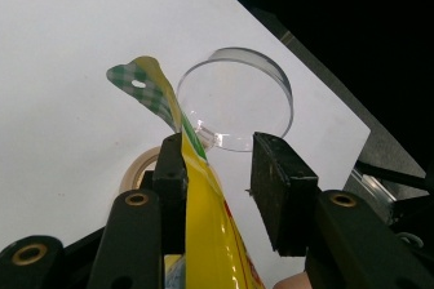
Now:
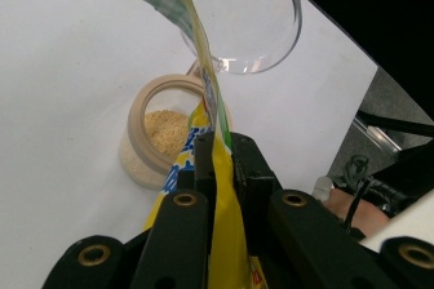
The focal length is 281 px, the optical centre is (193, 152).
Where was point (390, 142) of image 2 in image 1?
[385, 192]
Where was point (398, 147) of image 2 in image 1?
[393, 198]
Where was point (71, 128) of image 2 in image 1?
[64, 183]
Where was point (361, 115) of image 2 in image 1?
[356, 164]
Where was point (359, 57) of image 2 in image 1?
[352, 120]
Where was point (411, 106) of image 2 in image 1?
[405, 157]
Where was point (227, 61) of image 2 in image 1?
[221, 135]
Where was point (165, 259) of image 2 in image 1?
on the gripper
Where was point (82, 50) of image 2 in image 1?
[82, 106]
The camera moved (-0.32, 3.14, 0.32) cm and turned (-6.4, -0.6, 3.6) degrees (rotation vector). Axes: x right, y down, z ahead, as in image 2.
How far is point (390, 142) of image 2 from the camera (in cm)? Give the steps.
Same point in image 1: (385, 192)
Lens distortion: small
Corrected for the turn = (385, 192) rotated by (6.4, 0.6, -3.6) degrees = (389, 148)
Disparity in y = 148 - 142 = 6 px, too small to triangulate
Depth: about 130.9 cm
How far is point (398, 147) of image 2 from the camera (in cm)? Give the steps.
Same point in image 1: (393, 198)
Lens distortion: small
Corrected for the turn = (393, 198) rotated by (6.4, 0.6, -3.6) degrees = (397, 154)
Disparity in y = 154 - 147 = 7 px, too small to triangulate
Depth: about 130.8 cm
